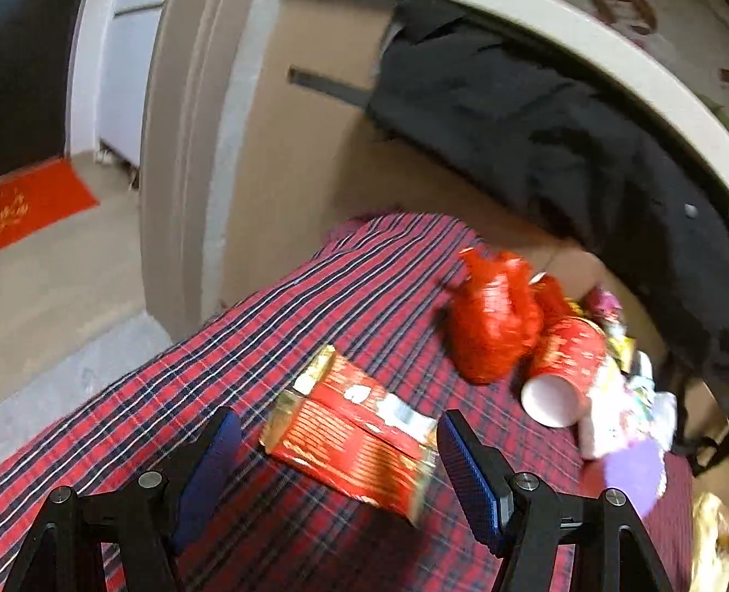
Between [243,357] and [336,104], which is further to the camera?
[336,104]

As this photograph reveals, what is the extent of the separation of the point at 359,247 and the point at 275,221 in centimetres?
30.0

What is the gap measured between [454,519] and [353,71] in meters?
0.480

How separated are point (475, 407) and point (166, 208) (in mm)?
549

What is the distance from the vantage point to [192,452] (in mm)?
75

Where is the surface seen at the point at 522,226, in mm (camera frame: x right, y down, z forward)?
(185, -83, 358)

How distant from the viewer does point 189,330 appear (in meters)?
0.691

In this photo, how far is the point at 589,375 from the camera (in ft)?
0.698

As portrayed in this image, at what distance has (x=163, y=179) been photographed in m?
0.465

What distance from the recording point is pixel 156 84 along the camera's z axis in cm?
38.3

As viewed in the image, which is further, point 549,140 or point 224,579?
point 549,140

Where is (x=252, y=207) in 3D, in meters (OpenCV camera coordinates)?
(-0.198, -0.162, 0.565)

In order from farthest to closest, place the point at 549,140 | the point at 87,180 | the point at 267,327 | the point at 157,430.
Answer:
the point at 87,180 → the point at 549,140 → the point at 267,327 → the point at 157,430

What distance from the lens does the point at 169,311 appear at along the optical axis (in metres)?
0.664

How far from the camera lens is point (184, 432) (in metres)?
0.136

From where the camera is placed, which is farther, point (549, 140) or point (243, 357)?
point (549, 140)

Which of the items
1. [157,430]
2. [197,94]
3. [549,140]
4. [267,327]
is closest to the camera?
[157,430]

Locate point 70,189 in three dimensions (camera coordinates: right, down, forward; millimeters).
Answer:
(-1239, -501, 974)

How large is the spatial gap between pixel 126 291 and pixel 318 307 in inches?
33.20

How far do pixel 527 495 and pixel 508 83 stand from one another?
1.178 ft

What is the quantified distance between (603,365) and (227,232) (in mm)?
658

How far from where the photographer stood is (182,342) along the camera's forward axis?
0.573ft

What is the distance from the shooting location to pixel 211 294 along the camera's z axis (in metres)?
0.697
